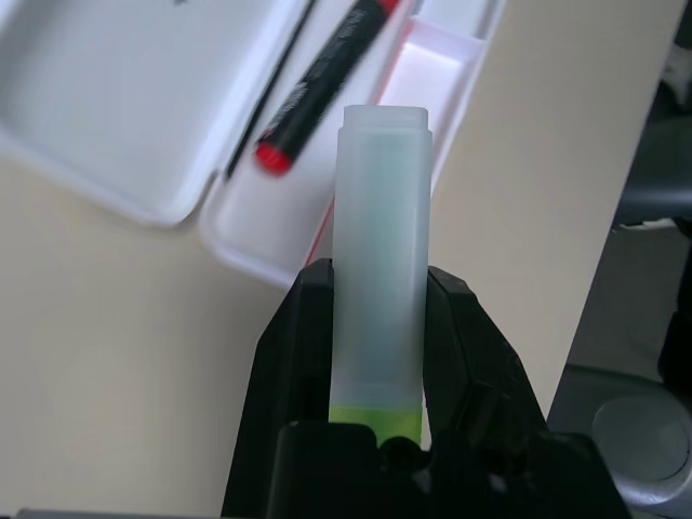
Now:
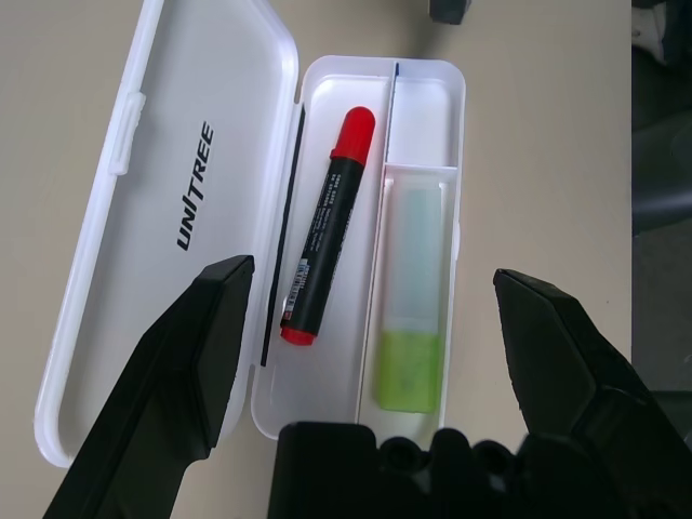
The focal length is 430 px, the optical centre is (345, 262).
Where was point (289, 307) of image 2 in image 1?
[272, 125]
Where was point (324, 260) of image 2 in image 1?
[323, 88]
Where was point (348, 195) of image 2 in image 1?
[365, 35]
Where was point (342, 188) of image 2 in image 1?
[362, 25]
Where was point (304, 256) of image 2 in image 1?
[303, 80]
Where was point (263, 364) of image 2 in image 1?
[228, 174]
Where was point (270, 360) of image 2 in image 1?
[237, 175]
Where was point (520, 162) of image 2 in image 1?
[547, 62]
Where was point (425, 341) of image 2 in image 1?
hidden
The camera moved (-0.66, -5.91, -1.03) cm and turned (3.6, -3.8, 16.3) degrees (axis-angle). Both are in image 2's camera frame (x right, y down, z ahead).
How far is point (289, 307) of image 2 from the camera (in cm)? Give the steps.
Same point in image 1: (272, 125)
Lens distortion: small
Without the rotation = (272, 125) rotated by (-3.6, 3.8, -16.3) degrees = (271, 176)
Shift in y = 176 − 307 = -131 px
Pixels from centre = 176 − 262 = -86 px
Depth = (focal length × move down − pixels from centre × move ahead) / shift = (430 × (-5.91) − (-86) × (-1.03)) / (-131) = (-2541.3 − 88.58) / (-131) = -2629.88 / (-131) = 20.1 cm
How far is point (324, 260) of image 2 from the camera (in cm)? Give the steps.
Same point in image 1: (323, 88)
Lens distortion: small
Without the rotation = (323, 88) rotated by (-3.6, 3.8, -16.3) degrees = (308, 128)
Shift in y = 128 − 260 = -132 px
Pixels from centre = 128 − 262 = -134 px
Depth = (focal length × move down − pixels from centre × move ahead) / shift = (430 × (-5.91) − (-134) × (-1.03)) / (-132) = (-2541.3 − 138.02) / (-132) = -2679.32 / (-132) = 20.3 cm
